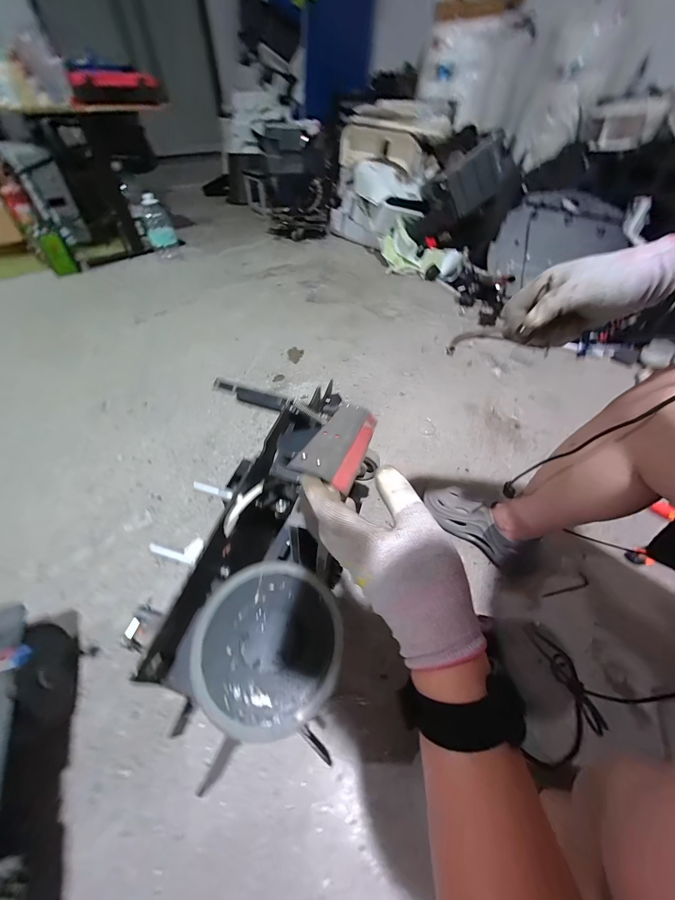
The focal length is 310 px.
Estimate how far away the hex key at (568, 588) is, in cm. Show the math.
Opposite edges: (543, 598), (585, 574)
True size ≈ 11.2 cm
Apparent size = √((585 − 543)² + (598 − 574)²) = 48 px
Distance = focal length × true size / apparent size = 310 × 11.2 / 48 = 72.3 cm
